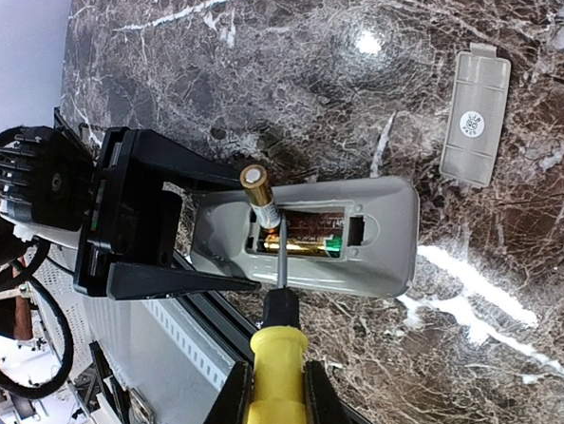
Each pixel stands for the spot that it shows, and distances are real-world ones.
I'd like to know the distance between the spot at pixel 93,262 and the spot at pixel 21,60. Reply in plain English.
Straight-line distance, the spot at pixel 93,262 to the spot at pixel 21,60: 566 millimetres.
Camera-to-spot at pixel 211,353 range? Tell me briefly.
The spot at pixel 211,353 sits 295 millimetres from the camera.
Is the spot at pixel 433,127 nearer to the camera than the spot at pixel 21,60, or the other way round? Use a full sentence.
Checking the spot at pixel 21,60 against the spot at pixel 433,127, the one with less depth is the spot at pixel 433,127.
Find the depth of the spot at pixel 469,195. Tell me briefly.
The spot at pixel 469,195 sits 128 millimetres from the camera.
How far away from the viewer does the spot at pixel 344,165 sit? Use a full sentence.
The spot at pixel 344,165 is at a depth of 167 millimetres.
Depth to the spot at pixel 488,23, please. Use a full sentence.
Relative to the camera, the spot at pixel 488,23 sits at a depth of 103 millimetres.
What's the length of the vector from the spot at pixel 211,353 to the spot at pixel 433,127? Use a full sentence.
The straight-line distance between the spot at pixel 211,353 and the spot at pixel 433,127 is 276 millimetres.
